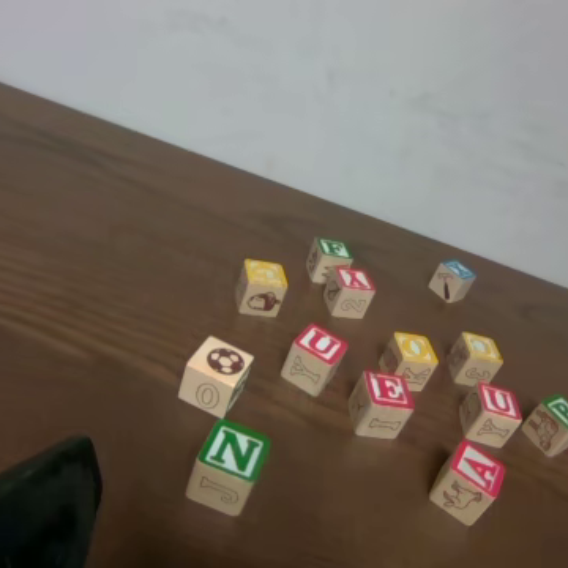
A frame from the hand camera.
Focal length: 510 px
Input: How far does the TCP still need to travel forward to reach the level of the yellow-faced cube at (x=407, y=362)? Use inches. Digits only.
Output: 9.2
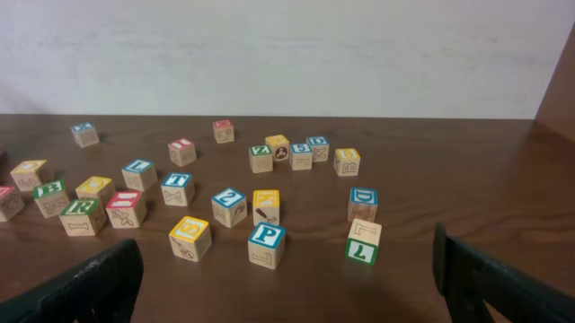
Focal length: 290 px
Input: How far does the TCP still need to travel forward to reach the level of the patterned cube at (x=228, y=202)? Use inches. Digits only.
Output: 8.3
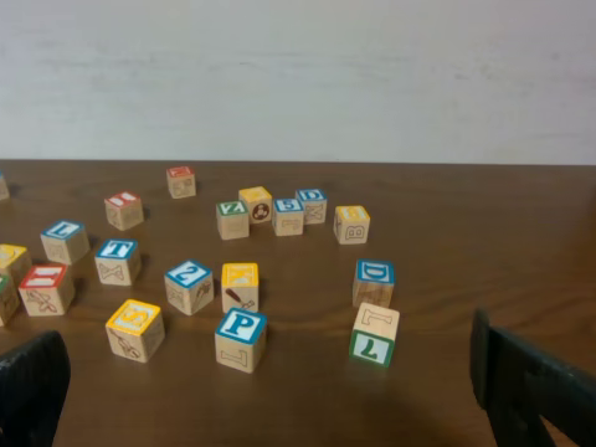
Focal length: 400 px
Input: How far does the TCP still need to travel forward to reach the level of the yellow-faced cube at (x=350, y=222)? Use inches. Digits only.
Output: 12.4
